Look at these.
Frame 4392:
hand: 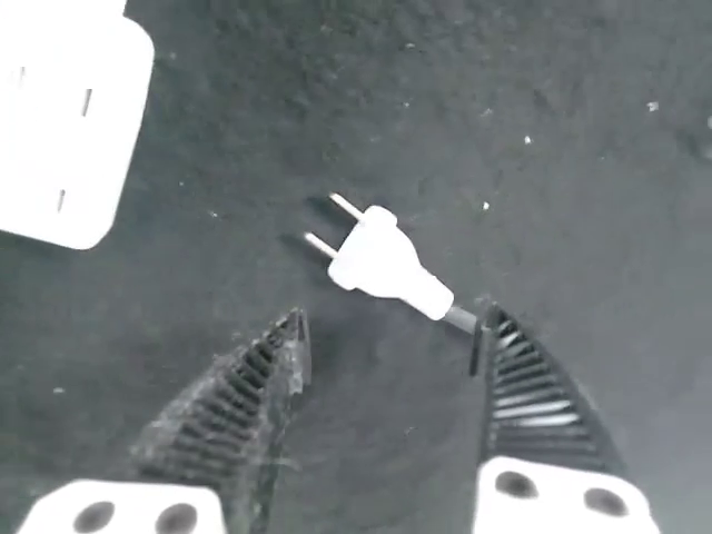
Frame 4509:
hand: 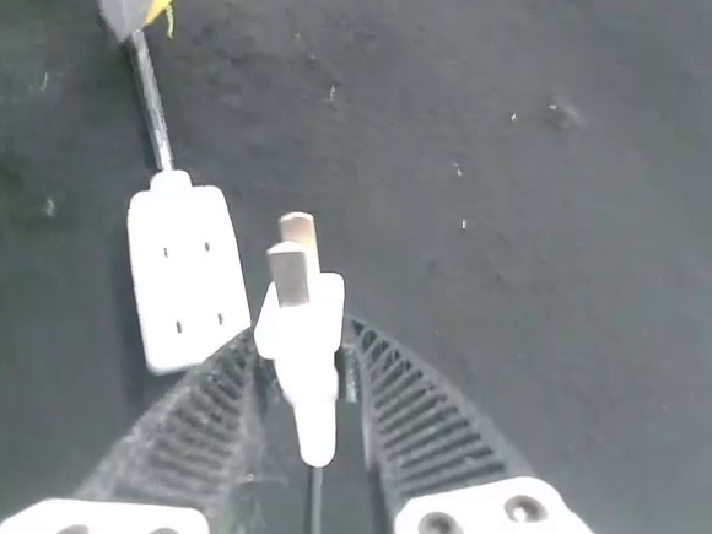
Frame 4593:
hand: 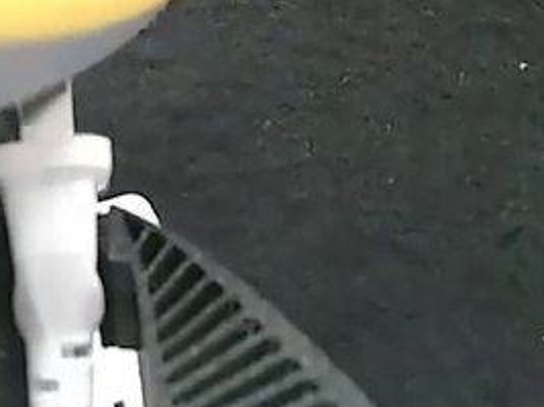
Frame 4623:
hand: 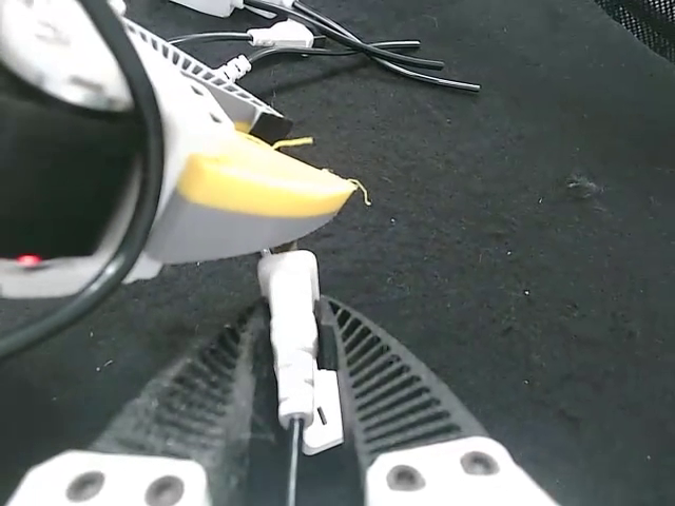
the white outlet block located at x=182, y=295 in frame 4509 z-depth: 0.162 meters
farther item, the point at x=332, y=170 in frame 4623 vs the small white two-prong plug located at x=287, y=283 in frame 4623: the point at x=332, y=170 in frame 4623
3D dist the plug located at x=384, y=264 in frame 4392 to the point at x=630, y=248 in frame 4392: 0.093 meters
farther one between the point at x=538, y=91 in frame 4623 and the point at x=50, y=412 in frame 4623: the point at x=538, y=91 in frame 4623
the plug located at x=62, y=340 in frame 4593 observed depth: 0.117 meters
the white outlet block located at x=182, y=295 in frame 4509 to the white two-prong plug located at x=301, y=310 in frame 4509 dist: 0.064 meters
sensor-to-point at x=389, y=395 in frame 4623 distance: 0.092 meters
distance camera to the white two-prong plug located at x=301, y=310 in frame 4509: 0.112 meters
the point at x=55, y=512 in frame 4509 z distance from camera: 0.074 meters
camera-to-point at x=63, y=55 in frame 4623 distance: 0.072 meters
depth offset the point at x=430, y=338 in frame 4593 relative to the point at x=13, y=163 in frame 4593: 0.096 meters
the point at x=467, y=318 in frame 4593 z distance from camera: 0.211 meters
